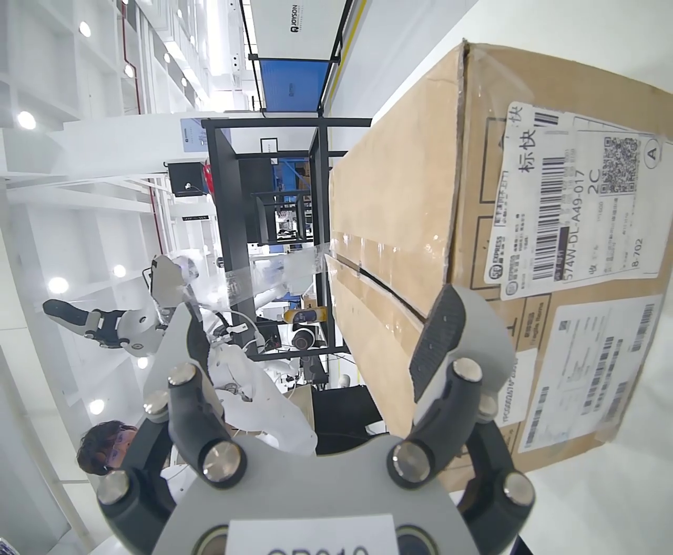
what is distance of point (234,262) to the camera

Roughly 81.5 cm

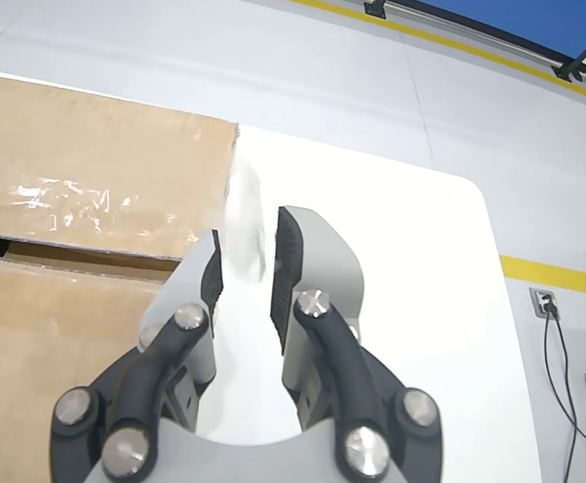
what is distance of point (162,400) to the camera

Roughly 6.7 cm

